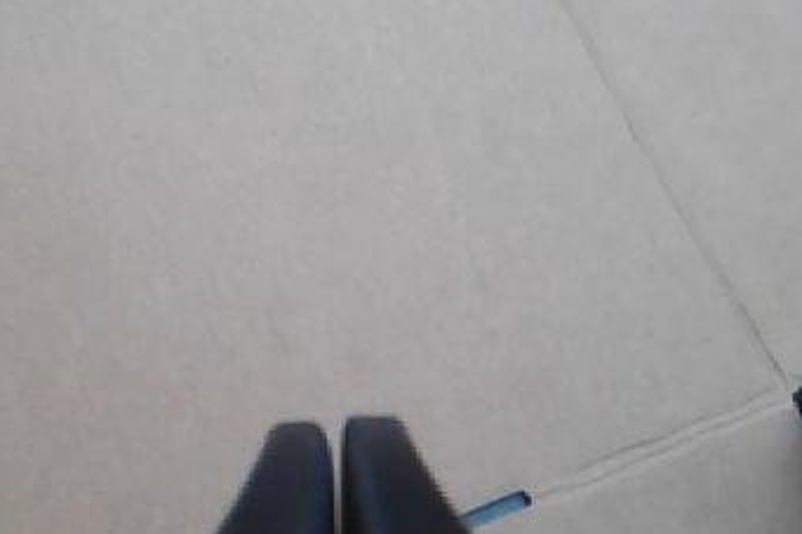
Question: left or right of the gripper, the box @ 243,48?
Answer: Left

Question: How far is the box @ 243,48 displaced vertically from the end effector's aim, in the end effector frame?
Answer: Up 0.4 centimeters

Question: Compute the distance along the gripper's forward axis from the finger tips to the box @ 243,48.
Answer: About 18.9 centimeters

